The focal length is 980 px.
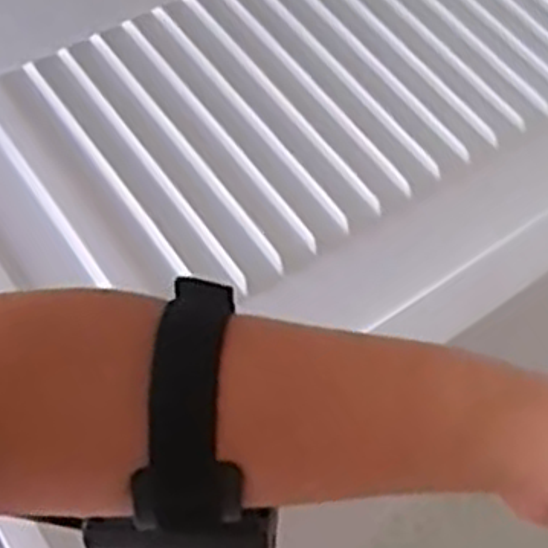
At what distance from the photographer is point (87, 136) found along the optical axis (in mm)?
658

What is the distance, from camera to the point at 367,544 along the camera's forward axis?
1.872 ft

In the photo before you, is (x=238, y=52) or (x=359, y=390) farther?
(x=238, y=52)

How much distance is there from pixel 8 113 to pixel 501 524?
1.288 ft

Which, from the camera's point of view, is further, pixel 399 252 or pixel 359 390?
pixel 399 252

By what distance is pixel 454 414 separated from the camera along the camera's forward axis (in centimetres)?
32.8

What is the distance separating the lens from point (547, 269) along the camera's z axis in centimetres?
50.6

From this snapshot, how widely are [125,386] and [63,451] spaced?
27 mm

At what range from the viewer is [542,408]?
32.1 centimetres

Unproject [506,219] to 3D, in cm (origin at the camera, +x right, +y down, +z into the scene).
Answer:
(12.8, -3.0, 52.9)

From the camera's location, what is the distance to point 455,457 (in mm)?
332

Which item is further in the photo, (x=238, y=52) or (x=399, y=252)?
(x=238, y=52)

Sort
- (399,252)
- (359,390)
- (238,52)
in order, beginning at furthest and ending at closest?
(238,52), (399,252), (359,390)

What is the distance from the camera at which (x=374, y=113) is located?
0.719m

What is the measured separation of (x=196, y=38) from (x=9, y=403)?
1.244ft

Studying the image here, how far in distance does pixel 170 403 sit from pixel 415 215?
0.789 feet

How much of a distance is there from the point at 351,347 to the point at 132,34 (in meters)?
0.355

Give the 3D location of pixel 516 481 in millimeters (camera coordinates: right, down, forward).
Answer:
(82, 70, 328)

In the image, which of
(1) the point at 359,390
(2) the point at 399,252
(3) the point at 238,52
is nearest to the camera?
(1) the point at 359,390

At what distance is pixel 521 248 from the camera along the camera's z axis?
1.691ft

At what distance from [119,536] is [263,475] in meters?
0.076

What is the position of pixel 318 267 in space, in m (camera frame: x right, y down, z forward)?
(0.025, -0.003, 0.530)

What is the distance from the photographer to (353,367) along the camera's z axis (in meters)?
0.342
